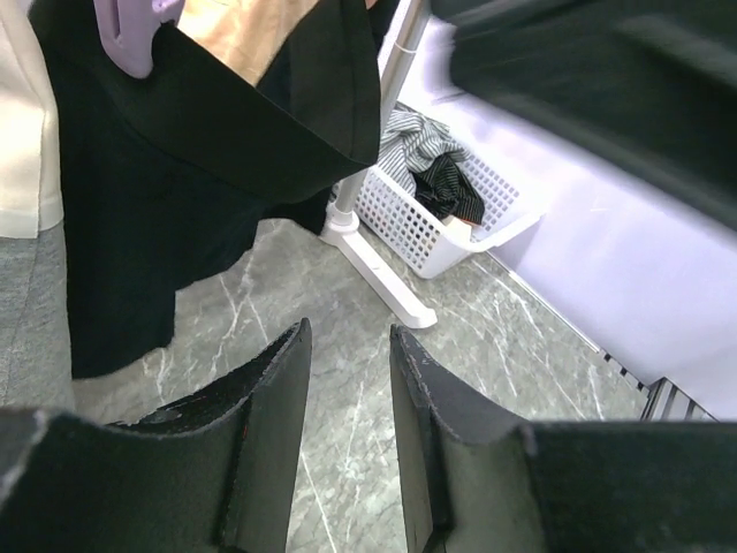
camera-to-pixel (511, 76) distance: 8.9 cm
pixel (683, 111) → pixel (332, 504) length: 37.8 cm
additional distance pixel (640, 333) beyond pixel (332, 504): 29.6 cm
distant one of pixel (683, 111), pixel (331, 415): pixel (331, 415)
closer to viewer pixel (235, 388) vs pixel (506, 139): pixel (235, 388)
